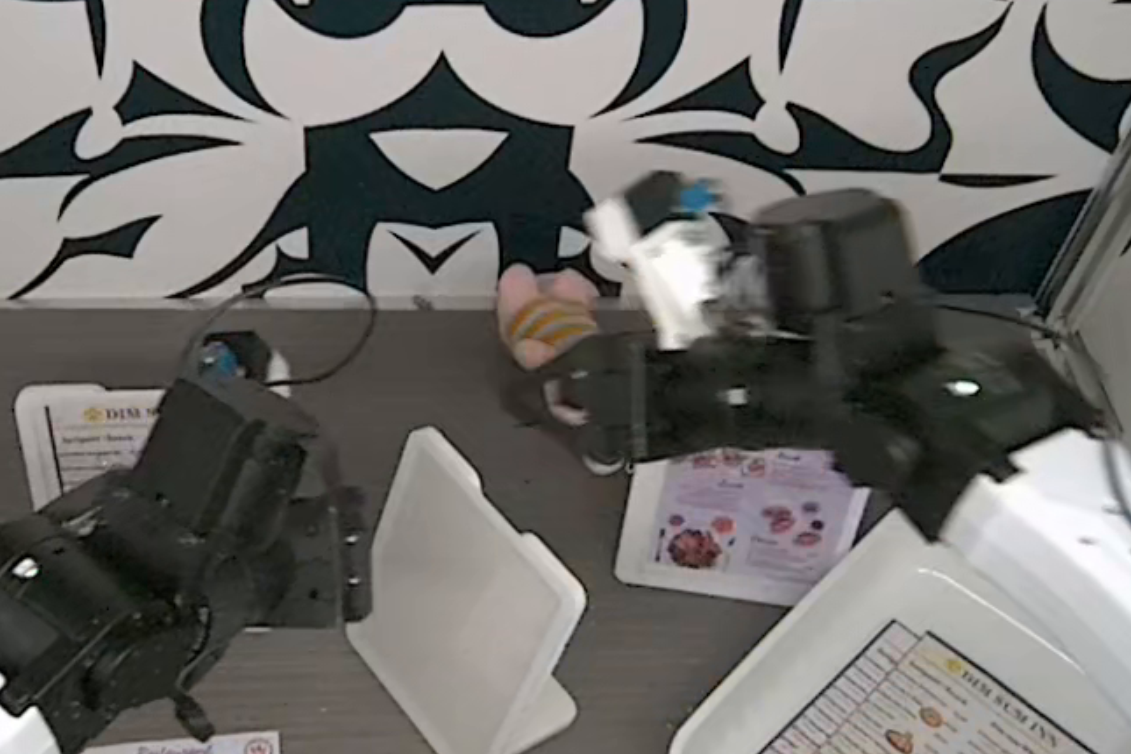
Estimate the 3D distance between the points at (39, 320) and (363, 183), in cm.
33.8
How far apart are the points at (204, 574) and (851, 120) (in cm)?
82.5
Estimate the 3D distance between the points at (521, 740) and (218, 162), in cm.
55.8
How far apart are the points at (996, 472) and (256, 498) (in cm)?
29.5
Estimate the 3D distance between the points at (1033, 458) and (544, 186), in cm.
69.7
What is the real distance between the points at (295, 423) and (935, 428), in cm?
26.1
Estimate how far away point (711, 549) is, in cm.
101.0
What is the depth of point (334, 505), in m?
0.647
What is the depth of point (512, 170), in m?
1.165
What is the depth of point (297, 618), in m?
0.654
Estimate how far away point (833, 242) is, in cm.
57.2
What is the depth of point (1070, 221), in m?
1.206
